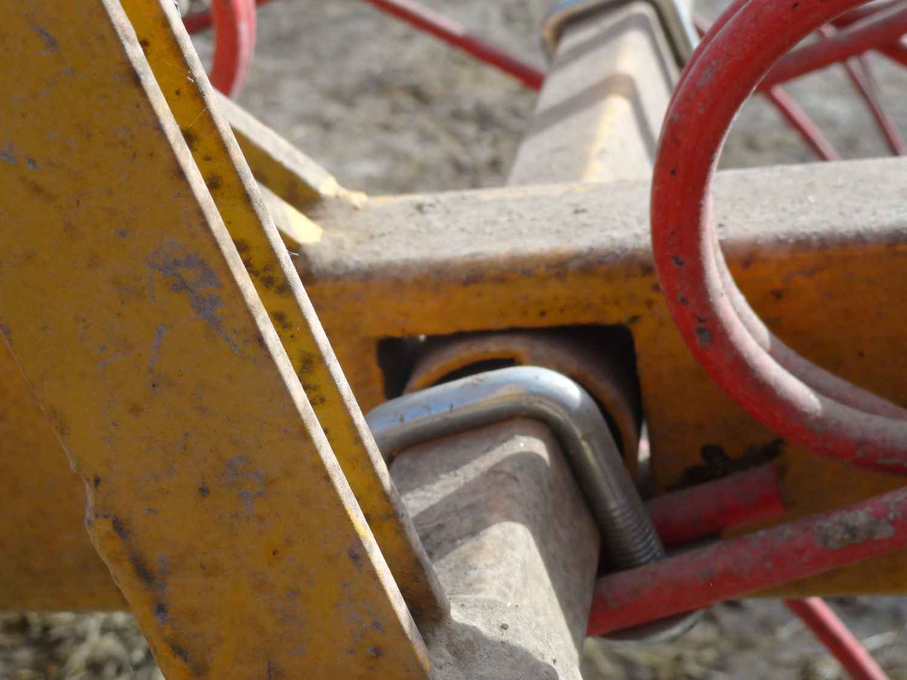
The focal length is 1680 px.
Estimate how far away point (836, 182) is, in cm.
49.3
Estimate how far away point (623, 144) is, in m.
0.616
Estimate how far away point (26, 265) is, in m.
0.337
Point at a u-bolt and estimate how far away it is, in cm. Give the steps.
Location: (569, 434)
Edges: (436, 385), (695, 616)
Span in the image = sqrt((695 - 436)^2 + (616 - 385)^2) = 347 px
True span: about 9.3 cm
Depth = focal length * true span / span in the image = 1680 * 9.3 / 347 = 45.0 cm
